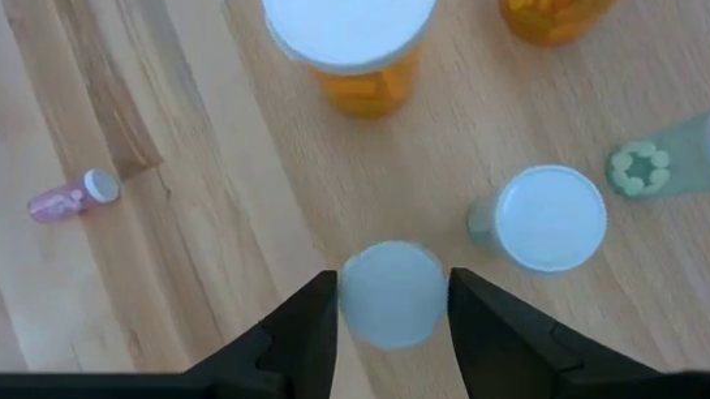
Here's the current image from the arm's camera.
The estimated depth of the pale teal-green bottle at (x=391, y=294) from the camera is 10.0 cm.
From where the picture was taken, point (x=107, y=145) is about 33.9 cm away.
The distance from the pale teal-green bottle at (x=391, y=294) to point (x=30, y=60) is 39.8 cm.
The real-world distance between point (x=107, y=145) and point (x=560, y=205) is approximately 34.7 cm.
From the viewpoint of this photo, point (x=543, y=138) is 15.9 cm away.
